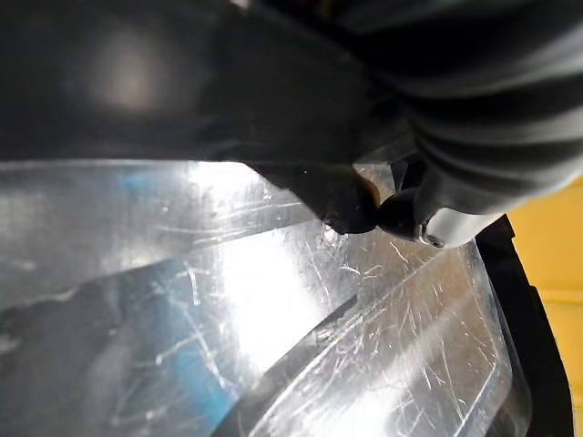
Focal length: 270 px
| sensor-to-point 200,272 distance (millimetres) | 92 |
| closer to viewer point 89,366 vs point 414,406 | point 89,366 |
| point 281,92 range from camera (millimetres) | 79 |
